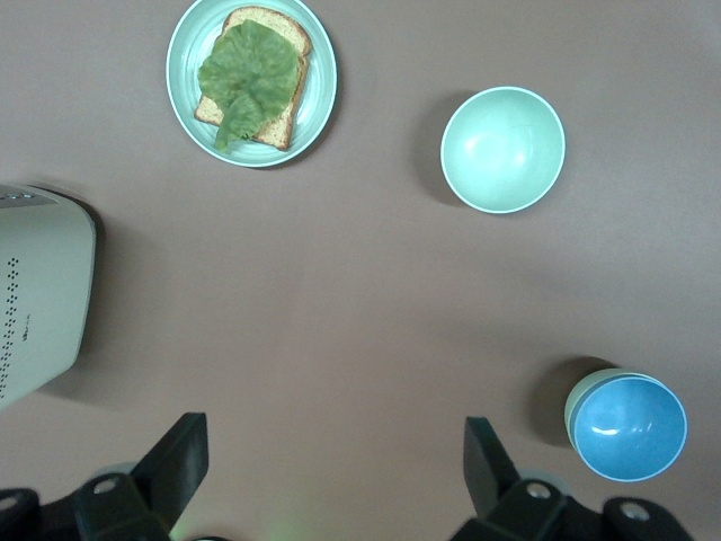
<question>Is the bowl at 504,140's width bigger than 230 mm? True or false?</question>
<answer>false</answer>
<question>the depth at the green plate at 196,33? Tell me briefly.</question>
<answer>505 mm or so.</answer>
